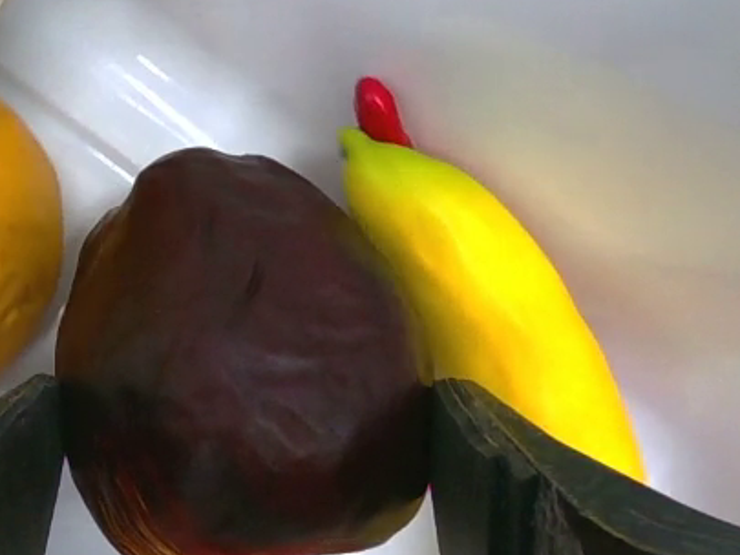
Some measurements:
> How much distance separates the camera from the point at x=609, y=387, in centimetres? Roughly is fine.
16 cm
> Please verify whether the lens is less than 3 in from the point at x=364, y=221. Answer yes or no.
no
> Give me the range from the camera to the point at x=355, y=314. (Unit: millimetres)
136 mm
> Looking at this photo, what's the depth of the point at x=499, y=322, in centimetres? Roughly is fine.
15 cm
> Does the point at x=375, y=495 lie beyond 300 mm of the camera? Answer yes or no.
no
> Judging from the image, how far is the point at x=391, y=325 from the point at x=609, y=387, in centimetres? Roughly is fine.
5 cm
